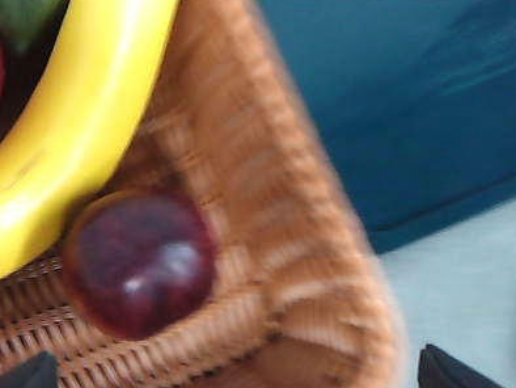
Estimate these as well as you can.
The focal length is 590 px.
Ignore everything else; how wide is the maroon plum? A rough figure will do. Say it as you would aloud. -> fifty-nine millimetres
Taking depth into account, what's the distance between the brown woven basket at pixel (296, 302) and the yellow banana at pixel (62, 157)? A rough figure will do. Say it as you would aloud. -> one hundred fifteen millimetres
